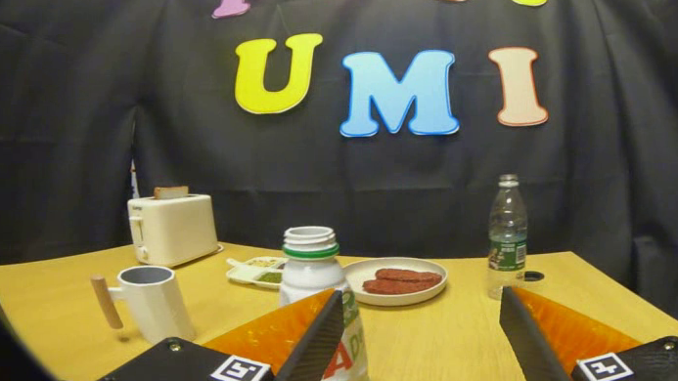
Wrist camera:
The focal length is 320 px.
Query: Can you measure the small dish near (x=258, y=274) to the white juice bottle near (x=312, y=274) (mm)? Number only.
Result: 440
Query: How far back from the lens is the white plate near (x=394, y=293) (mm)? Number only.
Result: 502
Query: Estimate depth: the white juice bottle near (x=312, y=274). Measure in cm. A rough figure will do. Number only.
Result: 22
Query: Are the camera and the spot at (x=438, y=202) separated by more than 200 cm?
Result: No.
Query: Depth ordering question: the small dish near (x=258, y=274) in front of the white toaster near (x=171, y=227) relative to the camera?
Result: Yes.
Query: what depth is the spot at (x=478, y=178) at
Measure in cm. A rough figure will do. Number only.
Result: 85
